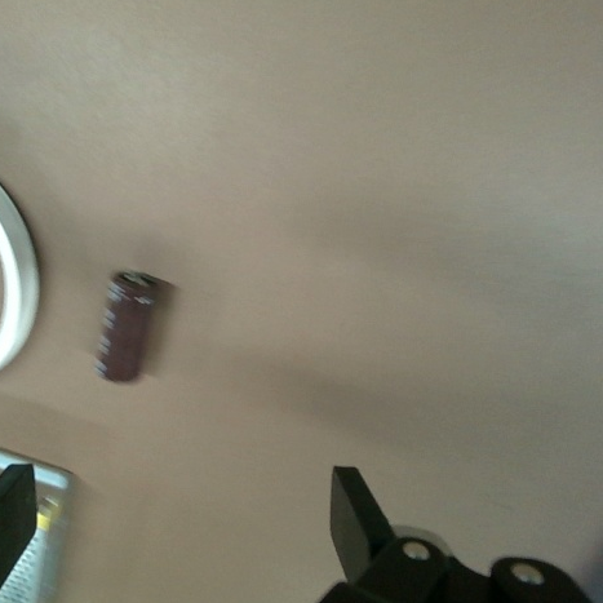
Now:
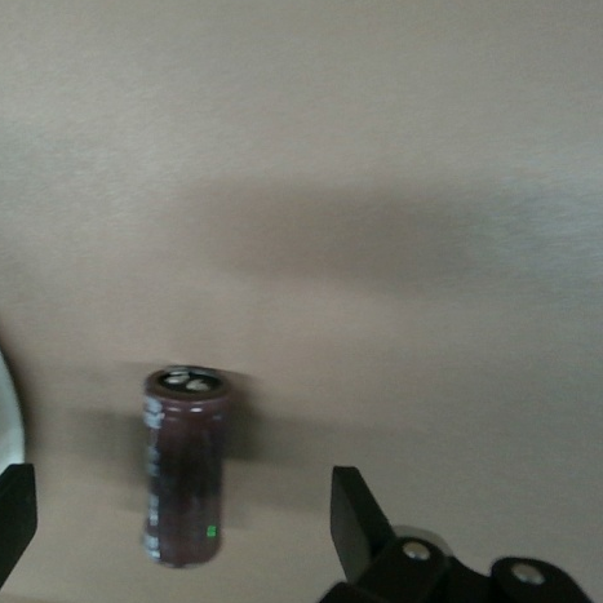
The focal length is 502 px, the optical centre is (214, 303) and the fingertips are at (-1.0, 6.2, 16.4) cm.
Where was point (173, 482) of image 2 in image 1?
[117, 333]
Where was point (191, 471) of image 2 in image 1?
[128, 329]
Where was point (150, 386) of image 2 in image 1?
[115, 277]
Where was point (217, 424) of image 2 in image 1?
[148, 306]
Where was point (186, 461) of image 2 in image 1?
[127, 323]
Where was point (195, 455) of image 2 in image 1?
[133, 321]
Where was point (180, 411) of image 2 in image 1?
[129, 294]
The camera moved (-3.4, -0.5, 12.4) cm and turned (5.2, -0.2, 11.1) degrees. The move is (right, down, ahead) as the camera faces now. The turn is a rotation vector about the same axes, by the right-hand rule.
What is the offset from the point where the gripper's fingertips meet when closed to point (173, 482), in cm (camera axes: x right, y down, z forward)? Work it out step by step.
Same point in image 1: (117, 333)
Lens distortion: small
Without the rotation = (117, 333) rotated by (-5.2, 0.2, -11.1) degrees = (130, 397)
Disparity in y = 397 - 482 = -85 px
Pixels from centre = 397 - 303 = 94 px
Depth = (focal length * move down - pixels from centre * move ahead) / disparity = (502 * (-0.5) - 94 * 12.4) / (-85) = (-251 - 1165.6) / (-85) = -1416.6 / (-85) = 16.7 cm
Right of the camera = (x - centre x) * depth / focal length = (173 - 214) * 16.7 / 502 = -1.4 cm
Down from the camera = (y - centre y) * depth / focal length = (482 - 303) * 16.7 / 502 = 6.0 cm
Offset = (right, down, depth) - fingertips = (-1.4, 6.0, 16.7) - (-1.0, 6.2, 16.4) = (-0.4, -0.2, 0.3) cm
Would closing now pinch that exact spot? yes
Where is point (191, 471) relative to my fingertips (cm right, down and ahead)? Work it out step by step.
Same point in image 1: (128, 329)
Lens distortion: small
Without the rotation = (128, 329) rotated by (-5.2, 0.2, -11.1) degrees = (140, 391)
Disparity in y = 391 - 471 = -80 px
Pixels from centre = 391 - 303 = 88 px
Depth = (focal length * move down - pixels from centre * move ahead) / disparity = (502 * (-0.5) - 88 * 12.4) / (-80) = (-251 - 1091.2) / (-80) = -1342.2 / (-80) = 16.8 cm
Right of the camera = (x - centre x) * depth / focal length = (191 - 214) * 16.8 / 502 = -0.8 cm
Down from the camera = (y - centre y) * depth / focal length = (471 - 303) * 16.8 / 502 = 5.6 cm
Offset = (right, down, depth) - fingertips = (-0.8, 5.6, 16.8) - (-1.0, 6.2, 16.4) = (0.2, -0.6, 0.4) cm
Would closing now pinch that exact spot? yes
